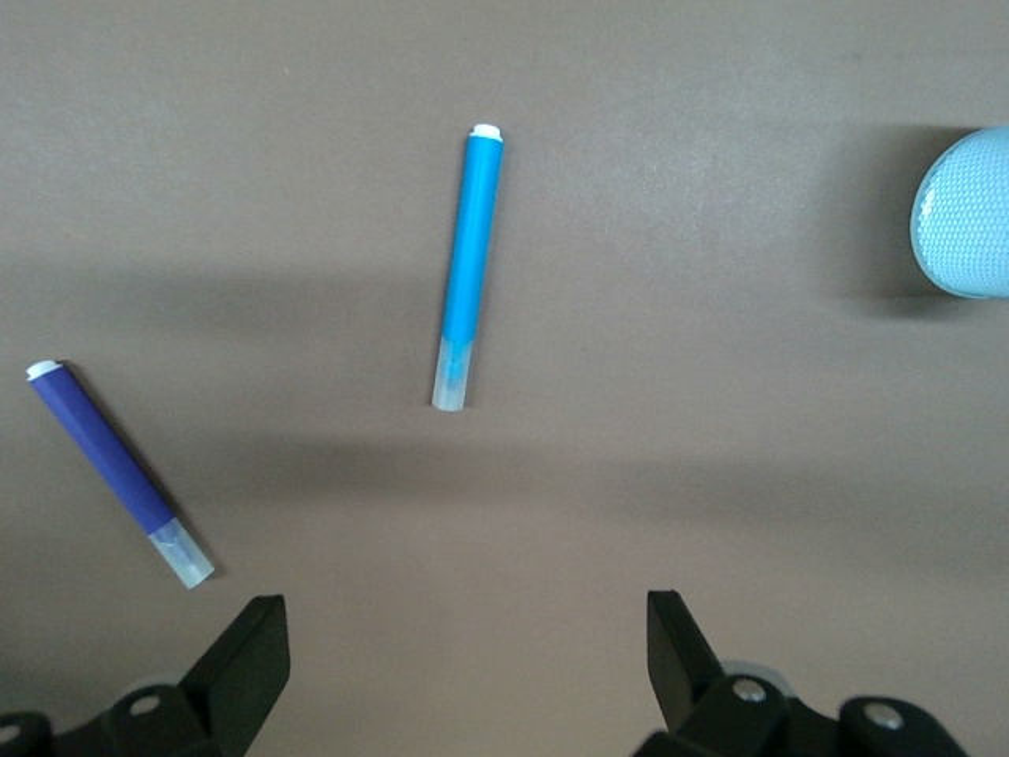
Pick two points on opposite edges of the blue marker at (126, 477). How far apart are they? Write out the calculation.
True size ≈ 13.1 cm
Edges: (39, 363), (203, 577)
Size in pixels = √((203 - 39)² + (577 - 363)²) = 270 px
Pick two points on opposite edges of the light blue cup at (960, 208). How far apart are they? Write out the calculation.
True size ≈ 7.1 cm
Edges: (960, 141), (960, 295)
Size in pixels = 295 - 141 = 154 px
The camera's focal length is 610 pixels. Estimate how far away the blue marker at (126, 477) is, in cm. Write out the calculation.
Depth = focal length × true size / size in pixels = 610 × 13.1 / 270 = 29.6 cm
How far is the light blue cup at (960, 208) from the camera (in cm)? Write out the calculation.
Depth = focal length × true size / size in pixels = 610 × 7.1 / 154 = 28.1 cm
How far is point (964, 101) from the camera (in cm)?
28.3
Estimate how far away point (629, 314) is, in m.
0.302
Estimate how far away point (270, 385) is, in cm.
30.3
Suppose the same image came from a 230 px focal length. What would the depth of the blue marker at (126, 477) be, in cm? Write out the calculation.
Depth = focal length × true size / size in pixels = 230 × 13.1 / 270 = 11.2 cm
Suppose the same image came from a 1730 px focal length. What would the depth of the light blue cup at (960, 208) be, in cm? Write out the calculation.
Depth = focal length × true size / size in pixels = 1730 × 7.1 / 154 = 79.8 cm
